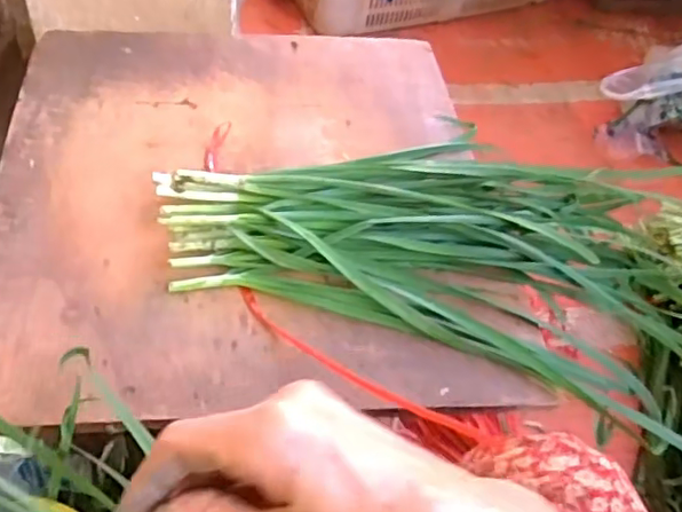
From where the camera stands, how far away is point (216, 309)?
0.491m

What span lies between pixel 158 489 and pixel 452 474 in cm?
10.9

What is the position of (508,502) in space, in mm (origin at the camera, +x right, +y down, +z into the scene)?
(57, 85, 243)

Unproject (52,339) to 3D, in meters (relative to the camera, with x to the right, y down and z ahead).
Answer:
(-0.202, 0.058, 0.454)

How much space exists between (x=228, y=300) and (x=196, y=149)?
0.538 feet

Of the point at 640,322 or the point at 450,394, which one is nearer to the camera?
the point at 450,394

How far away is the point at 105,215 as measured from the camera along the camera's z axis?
0.530 m

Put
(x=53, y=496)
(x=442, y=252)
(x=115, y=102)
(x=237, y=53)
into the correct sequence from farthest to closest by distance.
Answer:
(x=237, y=53) > (x=115, y=102) > (x=442, y=252) > (x=53, y=496)

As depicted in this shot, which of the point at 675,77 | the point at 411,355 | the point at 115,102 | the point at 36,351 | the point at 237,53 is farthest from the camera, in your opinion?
the point at 675,77

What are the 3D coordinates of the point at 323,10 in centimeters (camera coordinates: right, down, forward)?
(-3.9, -49.6, 131.4)

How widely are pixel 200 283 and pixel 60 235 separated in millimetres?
123

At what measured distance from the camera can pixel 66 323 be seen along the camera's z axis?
46.4 cm

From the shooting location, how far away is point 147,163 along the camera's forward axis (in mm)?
570

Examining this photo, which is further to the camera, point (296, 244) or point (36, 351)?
point (296, 244)

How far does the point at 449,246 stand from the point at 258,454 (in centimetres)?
33.9

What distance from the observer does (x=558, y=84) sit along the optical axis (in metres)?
1.356

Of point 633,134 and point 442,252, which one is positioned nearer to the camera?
point 442,252

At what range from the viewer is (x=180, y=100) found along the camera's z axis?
2.047 feet

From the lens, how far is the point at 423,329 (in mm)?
494

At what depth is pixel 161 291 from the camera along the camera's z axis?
493 mm

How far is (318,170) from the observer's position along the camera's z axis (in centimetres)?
53.8

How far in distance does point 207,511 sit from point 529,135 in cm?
109.1

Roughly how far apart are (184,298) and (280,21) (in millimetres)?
1018
